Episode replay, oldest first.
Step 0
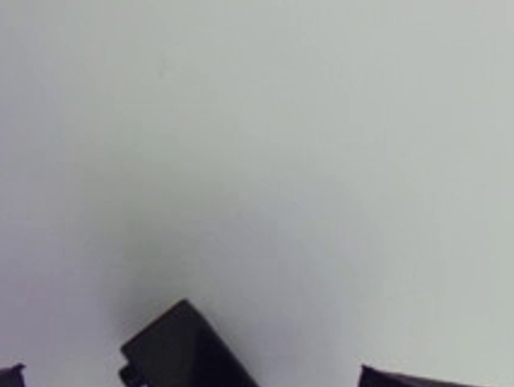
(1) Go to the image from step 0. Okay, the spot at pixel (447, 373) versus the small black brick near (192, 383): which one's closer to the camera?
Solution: the small black brick near (192, 383)
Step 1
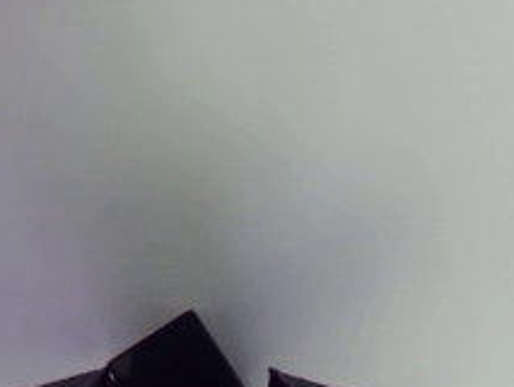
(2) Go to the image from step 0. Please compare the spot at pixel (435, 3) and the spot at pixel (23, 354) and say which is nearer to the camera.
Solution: the spot at pixel (23, 354)
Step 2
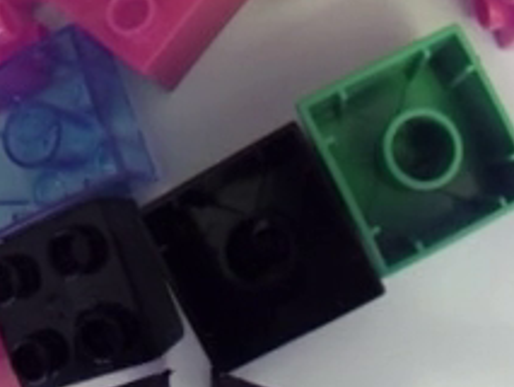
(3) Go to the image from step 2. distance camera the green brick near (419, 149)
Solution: 0.096 m
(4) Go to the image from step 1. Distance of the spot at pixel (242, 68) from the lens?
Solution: 0.141 m
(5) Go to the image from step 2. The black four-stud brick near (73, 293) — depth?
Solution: 0.095 m
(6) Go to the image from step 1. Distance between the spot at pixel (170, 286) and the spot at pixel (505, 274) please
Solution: 0.085 m
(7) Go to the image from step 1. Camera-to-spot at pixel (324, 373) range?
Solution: 0.125 m
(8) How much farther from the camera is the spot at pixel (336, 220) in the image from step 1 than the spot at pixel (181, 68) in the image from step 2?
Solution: 0.024 m
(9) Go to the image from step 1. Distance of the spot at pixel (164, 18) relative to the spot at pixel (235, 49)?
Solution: 0.022 m
